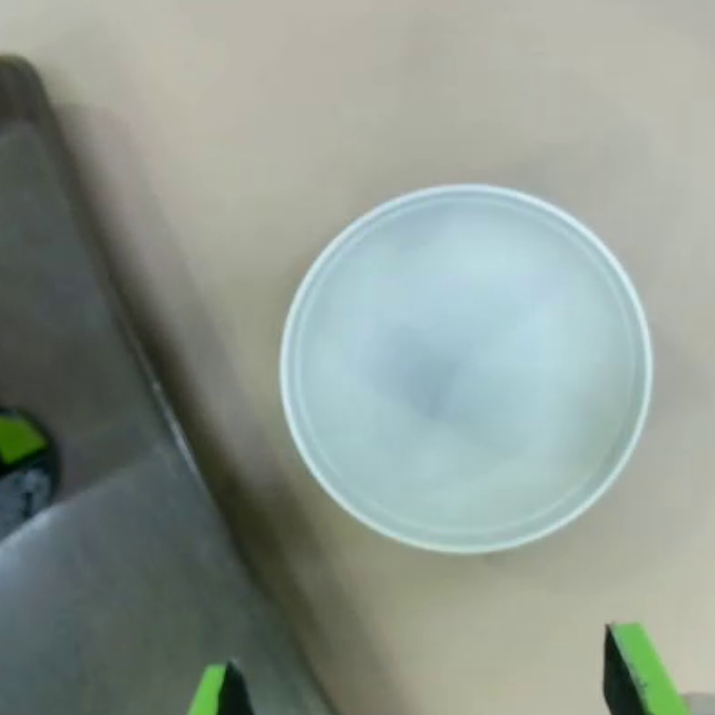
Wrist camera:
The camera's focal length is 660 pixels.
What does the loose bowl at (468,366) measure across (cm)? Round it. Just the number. 11
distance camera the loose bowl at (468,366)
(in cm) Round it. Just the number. 24
